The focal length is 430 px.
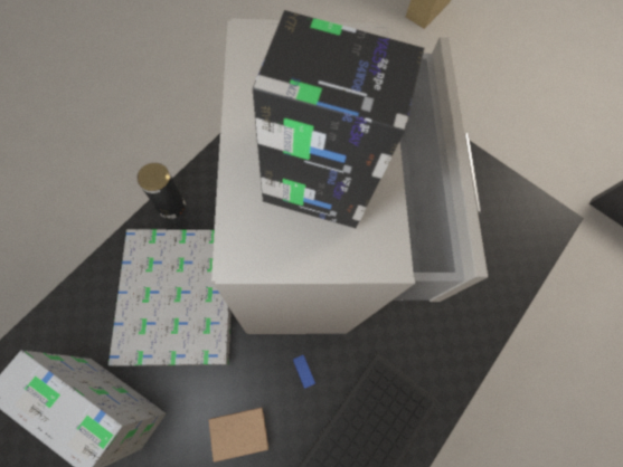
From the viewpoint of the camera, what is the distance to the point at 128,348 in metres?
0.693

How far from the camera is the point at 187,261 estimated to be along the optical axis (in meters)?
0.747

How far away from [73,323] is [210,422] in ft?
0.987

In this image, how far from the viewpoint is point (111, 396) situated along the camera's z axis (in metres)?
0.593

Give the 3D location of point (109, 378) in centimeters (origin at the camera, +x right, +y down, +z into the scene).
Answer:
(-32.4, 23.2, 67.8)

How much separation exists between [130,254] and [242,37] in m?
0.451

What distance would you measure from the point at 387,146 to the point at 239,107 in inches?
8.64

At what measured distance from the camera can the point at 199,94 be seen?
1755 mm

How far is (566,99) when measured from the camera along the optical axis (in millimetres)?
1879

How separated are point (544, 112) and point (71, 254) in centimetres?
198.3

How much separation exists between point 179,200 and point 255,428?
41.4 centimetres

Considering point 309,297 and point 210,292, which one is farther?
point 210,292

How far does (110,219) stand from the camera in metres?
1.551

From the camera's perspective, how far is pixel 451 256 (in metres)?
0.430

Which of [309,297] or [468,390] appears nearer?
[309,297]

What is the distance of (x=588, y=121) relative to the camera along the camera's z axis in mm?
1849

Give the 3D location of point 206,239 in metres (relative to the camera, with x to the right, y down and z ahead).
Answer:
(-0.189, 0.011, 0.763)

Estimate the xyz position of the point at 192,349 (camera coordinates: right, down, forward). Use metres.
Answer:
(-0.195, 0.190, 0.700)

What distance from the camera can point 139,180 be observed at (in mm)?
693

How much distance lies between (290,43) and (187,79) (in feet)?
5.543
